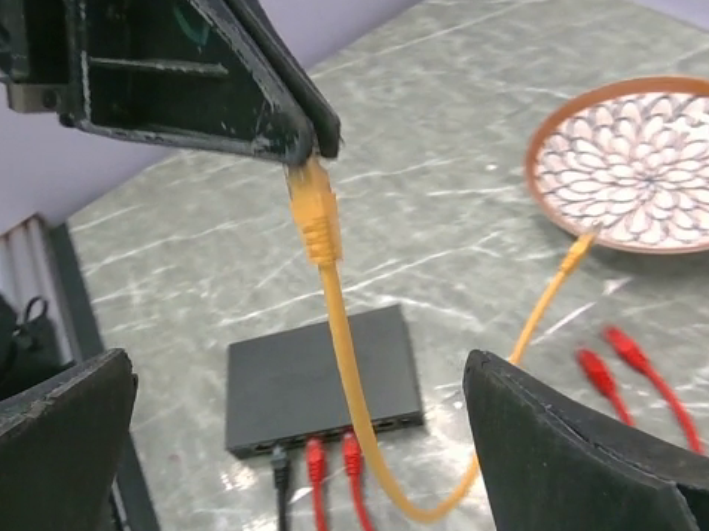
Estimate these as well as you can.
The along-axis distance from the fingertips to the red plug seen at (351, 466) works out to 3.9 inches.
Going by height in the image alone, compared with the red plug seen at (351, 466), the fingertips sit higher.
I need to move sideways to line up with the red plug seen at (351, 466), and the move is 1.2 inches right.
